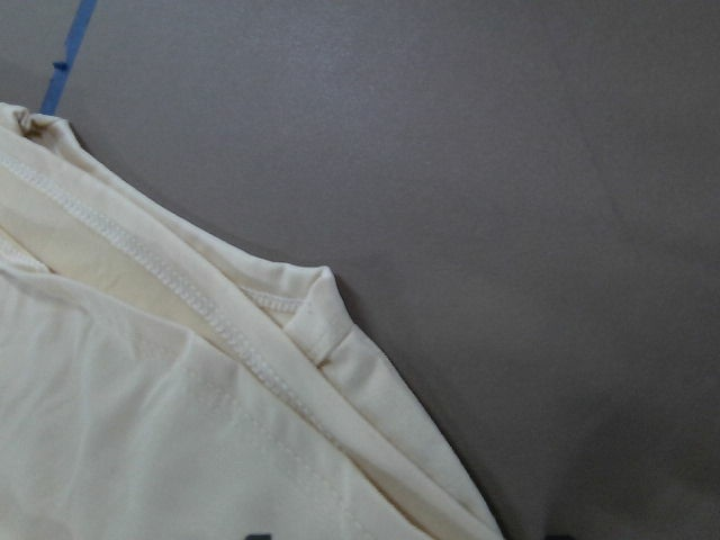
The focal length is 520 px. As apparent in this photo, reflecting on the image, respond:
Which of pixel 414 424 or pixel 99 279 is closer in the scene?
pixel 414 424

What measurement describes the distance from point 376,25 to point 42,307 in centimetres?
17.8

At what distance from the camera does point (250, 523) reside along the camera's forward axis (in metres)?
0.170

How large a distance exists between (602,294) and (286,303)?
0.323 feet

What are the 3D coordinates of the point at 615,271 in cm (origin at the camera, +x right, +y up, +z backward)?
(6.9, -0.1, -14.1)

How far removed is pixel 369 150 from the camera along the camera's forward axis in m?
0.173

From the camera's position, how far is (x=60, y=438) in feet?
0.683

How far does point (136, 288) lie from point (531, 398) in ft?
0.486

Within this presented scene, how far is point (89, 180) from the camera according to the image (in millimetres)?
214

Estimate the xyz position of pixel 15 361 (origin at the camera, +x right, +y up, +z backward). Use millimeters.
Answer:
(-150, -40, -224)

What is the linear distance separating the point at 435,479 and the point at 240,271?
0.313 ft

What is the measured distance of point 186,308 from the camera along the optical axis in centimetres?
19.1

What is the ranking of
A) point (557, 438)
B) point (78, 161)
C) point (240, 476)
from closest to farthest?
point (557, 438) → point (240, 476) → point (78, 161)

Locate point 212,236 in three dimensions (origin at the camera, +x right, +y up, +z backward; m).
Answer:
(-0.056, 0.012, -0.194)

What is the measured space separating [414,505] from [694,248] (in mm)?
104

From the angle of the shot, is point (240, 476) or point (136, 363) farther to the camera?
point (136, 363)

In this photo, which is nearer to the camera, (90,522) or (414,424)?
(414,424)

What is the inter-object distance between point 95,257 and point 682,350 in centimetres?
20.7

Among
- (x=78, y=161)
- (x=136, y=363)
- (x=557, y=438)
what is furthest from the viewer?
(x=78, y=161)

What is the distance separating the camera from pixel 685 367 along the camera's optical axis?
0.133m

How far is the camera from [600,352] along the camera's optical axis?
0.141m

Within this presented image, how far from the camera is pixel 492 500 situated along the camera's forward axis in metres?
0.148

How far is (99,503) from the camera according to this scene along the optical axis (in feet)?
0.643
